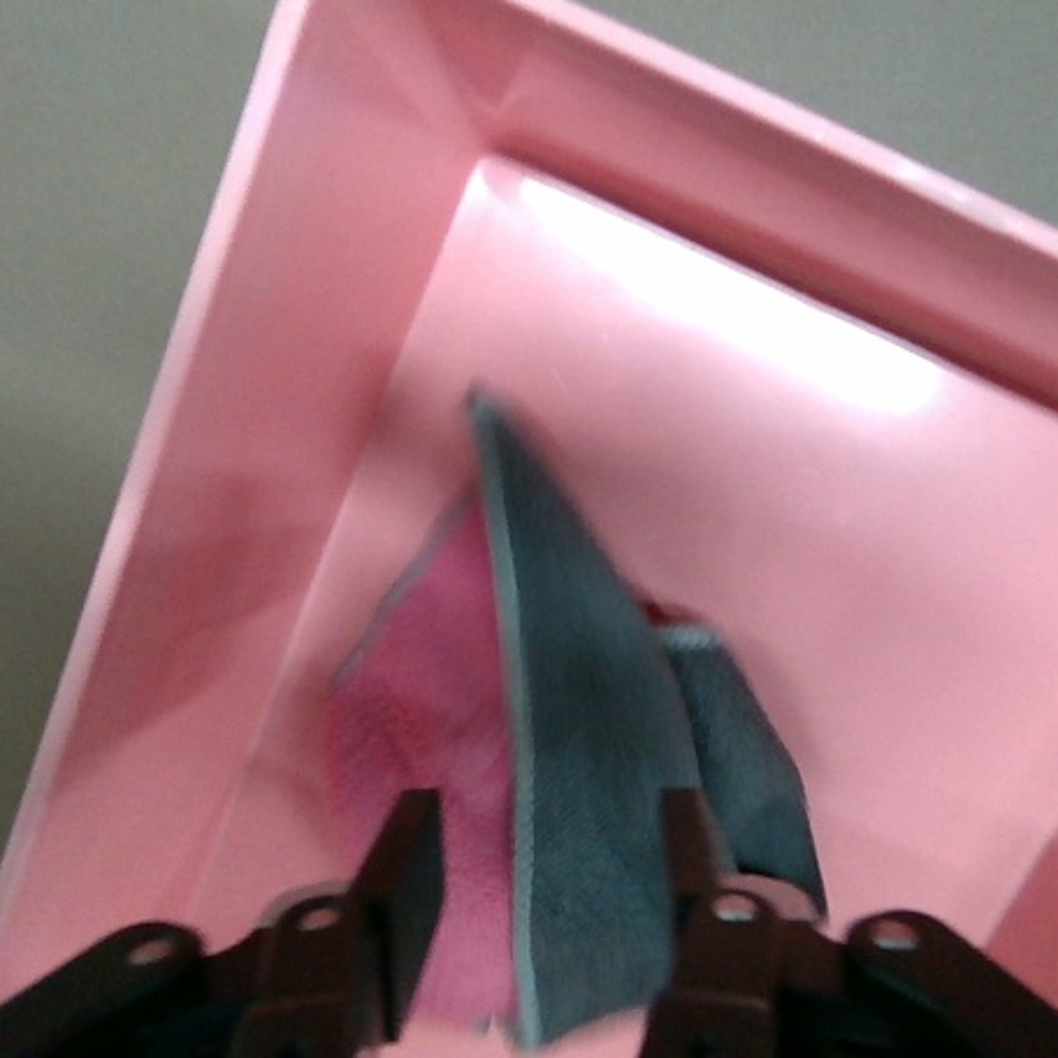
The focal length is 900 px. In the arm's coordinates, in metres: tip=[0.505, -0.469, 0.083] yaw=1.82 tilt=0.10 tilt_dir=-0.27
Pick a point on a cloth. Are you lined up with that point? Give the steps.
Cloth: pixel (581, 685)
Where the gripper would land: (574, 709)
Offset right in the image ≈ 0.001 m
Offset up in the image ≈ 0.006 m
Image right, in the arm's axes = (cos(yaw), sin(yaw)) = (cos(1.82), sin(1.82)) = (-0.247, 0.969)
Image up, in the arm's axes = (-sin(yaw), cos(yaw)) = (-0.969, -0.247)
Move = offset right · image right + offset up · image up = 0.001 · (-0.247, 0.969) + 0.006 · (-0.969, -0.247) = (-0.006, -0.001) m
New position = tip + move = (0.505, -0.469) + (-0.006, -0.001) = (0.499, -0.470) m
Distance to move = √((-0.006)² + (-0.001)²) = 0.006 m
Lined up (within 0.02 m)? 0.006 < 0.02, so yes
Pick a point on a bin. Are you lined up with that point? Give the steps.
Bin: pixel (212, 548)
Where the gripper would land: (574, 709)
Offset right in the image ≈ -0.068 m
Offset up in the image ≈ 0.048 m
Image right, in the arm's axes = (cos(yaw), sin(yaw)) = (cos(1.82), sin(1.82)) = (-0.247, 0.969)
Image up, in the arm's axes = (-sin(yaw), cos(yaw)) = (-0.969, -0.247)
Move = offset right · image right + offset up · image up = -0.068 · (-0.247, 0.969) + 0.048 · (-0.969, -0.247) = (-0.030, -0.078) m
New position = tip + move = (0.505, -0.469) + (-0.030, -0.078) = (0.475, -0.547) m
Distance to move = √((-0.030)² + (-0.078)²) = 0.084 m
Lined up (within 0.02 m)? 0.084 ≥ 0.02, so no
